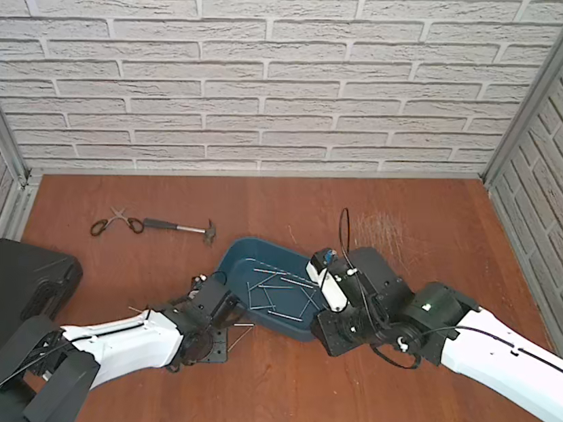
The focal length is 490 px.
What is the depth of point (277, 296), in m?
1.00
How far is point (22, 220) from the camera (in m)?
1.16
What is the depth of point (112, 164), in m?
1.26
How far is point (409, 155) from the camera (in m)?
1.24
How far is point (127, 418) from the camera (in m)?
0.86
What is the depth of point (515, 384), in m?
0.48
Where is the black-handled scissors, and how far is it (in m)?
(98, 227), 1.120 m
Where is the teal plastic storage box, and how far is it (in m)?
(278, 287), 1.022 m
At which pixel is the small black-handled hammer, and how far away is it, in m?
(209, 232), 1.103 m
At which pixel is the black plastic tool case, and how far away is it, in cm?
(13, 281), 96.5 cm
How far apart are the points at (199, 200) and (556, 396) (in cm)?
84.3
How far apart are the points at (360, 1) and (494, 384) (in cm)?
72.4
